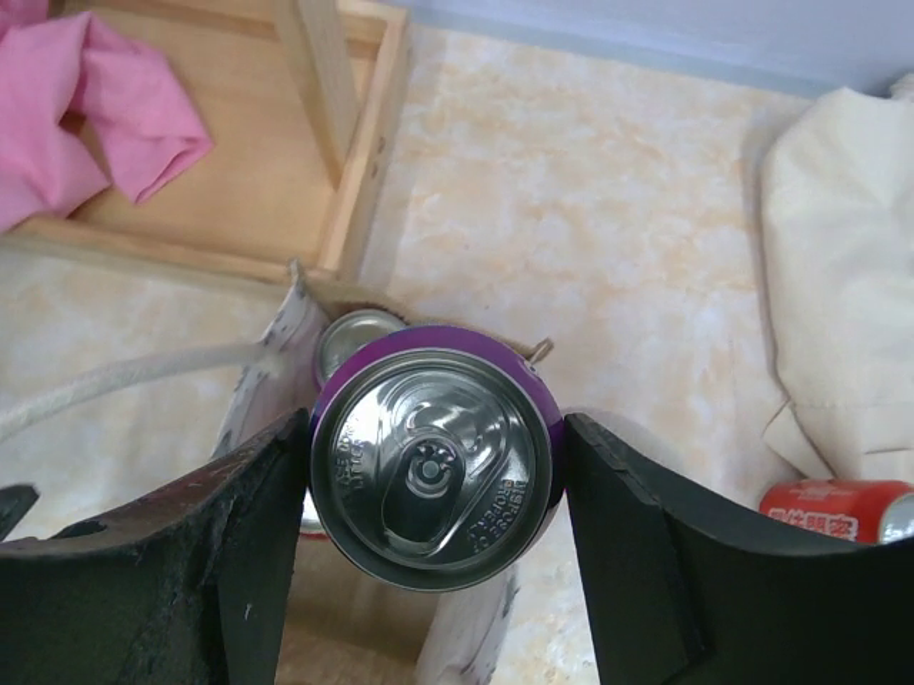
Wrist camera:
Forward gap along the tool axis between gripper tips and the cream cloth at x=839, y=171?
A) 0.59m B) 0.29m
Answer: B
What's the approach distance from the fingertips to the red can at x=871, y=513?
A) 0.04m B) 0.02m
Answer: A
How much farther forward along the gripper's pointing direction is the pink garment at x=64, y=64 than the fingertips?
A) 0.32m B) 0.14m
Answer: A
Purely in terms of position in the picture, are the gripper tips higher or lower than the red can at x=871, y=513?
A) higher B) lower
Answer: A
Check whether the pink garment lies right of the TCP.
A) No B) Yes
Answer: A
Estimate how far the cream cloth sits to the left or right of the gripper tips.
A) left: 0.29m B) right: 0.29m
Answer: B
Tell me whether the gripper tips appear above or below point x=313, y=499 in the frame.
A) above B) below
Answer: A
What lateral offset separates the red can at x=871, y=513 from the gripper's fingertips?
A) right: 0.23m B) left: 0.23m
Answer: A
